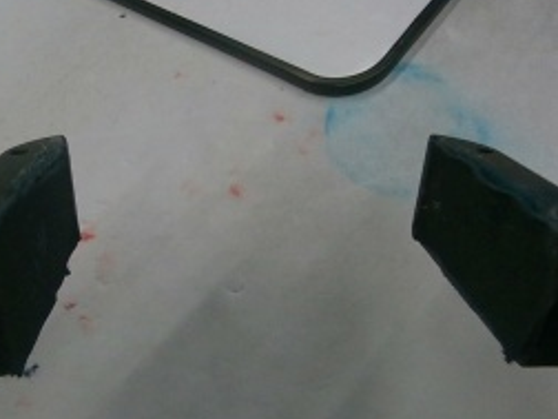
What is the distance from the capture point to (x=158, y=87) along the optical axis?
163 mm

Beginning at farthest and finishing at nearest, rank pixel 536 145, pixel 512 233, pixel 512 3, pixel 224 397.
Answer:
pixel 512 3 > pixel 536 145 > pixel 224 397 > pixel 512 233

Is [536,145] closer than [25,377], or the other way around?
[25,377]

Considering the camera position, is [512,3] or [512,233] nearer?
[512,233]

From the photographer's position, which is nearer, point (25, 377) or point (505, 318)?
point (505, 318)

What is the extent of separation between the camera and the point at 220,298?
0.410ft

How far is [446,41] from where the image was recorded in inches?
6.36

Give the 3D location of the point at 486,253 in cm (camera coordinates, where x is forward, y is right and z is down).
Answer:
(8.9, 3.6, 0.8)

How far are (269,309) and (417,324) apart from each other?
35mm

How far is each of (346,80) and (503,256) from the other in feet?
0.28

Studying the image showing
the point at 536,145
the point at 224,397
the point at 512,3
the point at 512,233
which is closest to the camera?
the point at 512,233

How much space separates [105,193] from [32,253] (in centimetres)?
6.4

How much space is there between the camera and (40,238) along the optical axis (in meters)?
0.09

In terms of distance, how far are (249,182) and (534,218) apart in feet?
0.26

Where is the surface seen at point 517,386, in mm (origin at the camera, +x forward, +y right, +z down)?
(111, 51, 38)

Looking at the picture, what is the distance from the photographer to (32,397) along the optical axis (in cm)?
11.5

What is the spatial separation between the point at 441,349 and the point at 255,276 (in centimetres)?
4.7

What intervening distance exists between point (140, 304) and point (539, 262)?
91 mm

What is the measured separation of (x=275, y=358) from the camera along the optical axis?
11.7 centimetres

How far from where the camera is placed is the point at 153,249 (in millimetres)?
133

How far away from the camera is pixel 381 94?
0.502ft

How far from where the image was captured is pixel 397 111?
0.490ft

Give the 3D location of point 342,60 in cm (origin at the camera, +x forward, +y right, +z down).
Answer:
(15.6, 2.0, -4.8)
